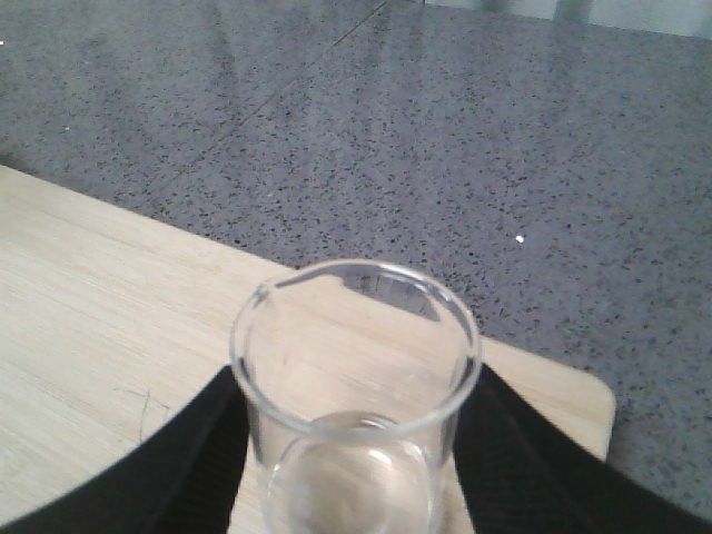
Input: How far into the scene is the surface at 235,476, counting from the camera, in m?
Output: I'd estimate 0.103 m.
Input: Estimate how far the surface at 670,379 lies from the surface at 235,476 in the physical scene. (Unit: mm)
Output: They're about 151 mm apart.
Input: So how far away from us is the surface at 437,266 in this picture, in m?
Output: That's 0.228 m.
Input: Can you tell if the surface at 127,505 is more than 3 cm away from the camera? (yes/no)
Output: yes
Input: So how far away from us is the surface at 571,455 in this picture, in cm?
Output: It's about 8.0 cm away.
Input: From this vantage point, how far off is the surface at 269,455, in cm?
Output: About 12.1 cm.
